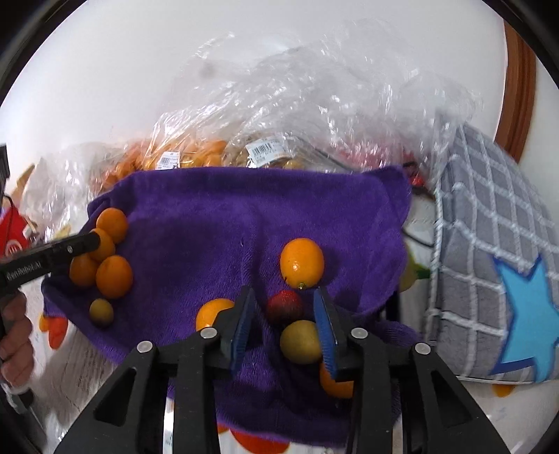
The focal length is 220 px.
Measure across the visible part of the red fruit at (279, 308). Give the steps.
Real size ~ 2.5 cm
Edges: (266, 313), (302, 301)
Size in the image = sqrt((302 - 266)**2 + (313 - 301)**2) = 38 px
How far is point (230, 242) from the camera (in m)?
0.190
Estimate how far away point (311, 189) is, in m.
0.205
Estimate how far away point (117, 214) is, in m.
0.189
